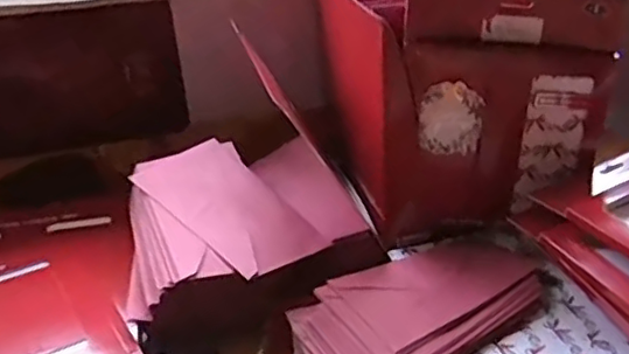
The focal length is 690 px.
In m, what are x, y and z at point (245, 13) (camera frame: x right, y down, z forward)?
(-0.070, -0.179, 0.774)

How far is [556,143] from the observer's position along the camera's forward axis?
0.622m

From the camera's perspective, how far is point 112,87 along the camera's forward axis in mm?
802

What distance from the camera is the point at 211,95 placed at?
2.698 feet

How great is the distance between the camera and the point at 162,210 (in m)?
0.628

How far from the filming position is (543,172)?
636 millimetres

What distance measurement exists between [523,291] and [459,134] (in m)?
0.152

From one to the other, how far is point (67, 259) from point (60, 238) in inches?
1.72

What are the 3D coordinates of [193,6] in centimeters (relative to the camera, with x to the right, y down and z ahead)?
(-12.3, -18.1, 76.0)

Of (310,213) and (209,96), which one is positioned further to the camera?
(209,96)

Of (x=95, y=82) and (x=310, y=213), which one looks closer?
(x=310, y=213)

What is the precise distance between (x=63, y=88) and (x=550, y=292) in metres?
0.547

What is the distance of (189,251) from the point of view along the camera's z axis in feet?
1.905

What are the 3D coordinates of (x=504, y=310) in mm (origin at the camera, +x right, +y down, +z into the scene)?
(163, 113, 571)

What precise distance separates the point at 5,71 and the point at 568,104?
562 millimetres

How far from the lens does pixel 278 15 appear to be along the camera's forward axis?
777 mm

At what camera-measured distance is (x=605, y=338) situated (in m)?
0.536

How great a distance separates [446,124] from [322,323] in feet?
0.689

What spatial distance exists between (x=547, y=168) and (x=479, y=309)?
6.28 inches

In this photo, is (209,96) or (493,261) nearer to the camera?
(493,261)

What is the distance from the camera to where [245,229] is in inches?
24.01
